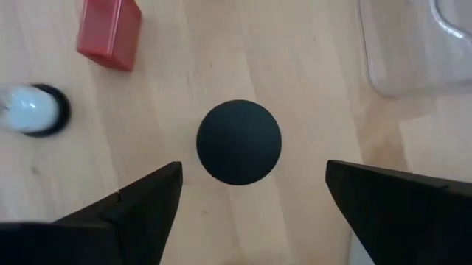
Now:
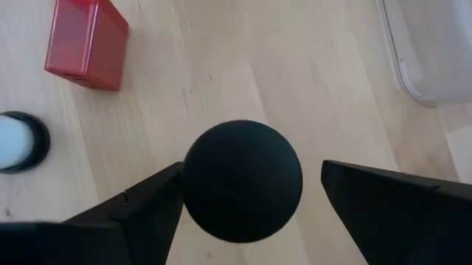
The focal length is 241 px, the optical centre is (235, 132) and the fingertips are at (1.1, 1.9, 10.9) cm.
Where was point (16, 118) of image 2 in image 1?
[45, 91]
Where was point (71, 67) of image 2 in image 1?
[99, 49]
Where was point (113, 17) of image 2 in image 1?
[131, 7]
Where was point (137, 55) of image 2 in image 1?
[148, 41]
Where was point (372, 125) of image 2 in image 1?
[343, 111]
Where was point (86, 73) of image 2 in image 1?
[111, 55]
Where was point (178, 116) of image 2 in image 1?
[182, 95]
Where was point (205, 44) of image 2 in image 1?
[207, 35]
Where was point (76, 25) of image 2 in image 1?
[103, 15]
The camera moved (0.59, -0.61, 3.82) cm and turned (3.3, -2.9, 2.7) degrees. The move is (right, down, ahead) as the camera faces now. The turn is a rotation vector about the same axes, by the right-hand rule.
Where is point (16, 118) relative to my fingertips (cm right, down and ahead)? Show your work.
In image 1: (45, 91)
Lens distortion: small
Without the rotation = (45, 91) rotated by (-3.3, 2.9, -2.7) degrees = (64, 115)
Disparity in x = 64 − 16 = 48 px
Pixels from centre = 64 − 235 = -171 px
Depth = (focal length × move right − pixels from centre × move ahead) ÷ disparity = (241 × 0.59 − (-171) × 3.82) ÷ 48 = (142.19 − (-653.22)) ÷ 48 = 795.41 ÷ 48 = 16.6 cm
Right of the camera ≈ -15.3 cm
Down from the camera ≈ -1.0 cm
From the fingertips = (right, down, depth) − fingertips = (-15.3, -1.0, 16.6) − (1.1, 1.9, 10.9) = (-16.4, -2.9, 5.7) cm
Between the fingers? no
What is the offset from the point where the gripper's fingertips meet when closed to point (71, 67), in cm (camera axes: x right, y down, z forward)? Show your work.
In image 1: (99, 49)
Lens distortion: small
Without the rotation = (99, 49) rotated by (-3.3, 2.9, -2.7) degrees = (114, 72)
Disparity in x = 114 − 71 = 43 px
Pixels from centre = 114 − 235 = -121 px
Depth = (focal length × move right − pixels from centre × move ahead) ÷ disparity = (241 × 0.59 − (-121) × 3.82) ÷ 43 = (142.19 − (-462.22)) ÷ 43 = 604.41 ÷ 43 = 14.1 cm
Right of the camera = (x − centre x) × depth ÷ focal length = (71 − 235) × 14.1 ÷ 241 = -9.6 cm
Down from the camera = (y − centre y) × depth ÷ focal length = (67 − 132) × 14.1 ÷ 241 = -3.8 cm
From the fingertips = (right, down, depth) − fingertips = (-9.6, -3.8, 14.1) − (1.1, 1.9, 10.9) = (-10.7, -5.7, 3.2) cm
Between the fingers? no
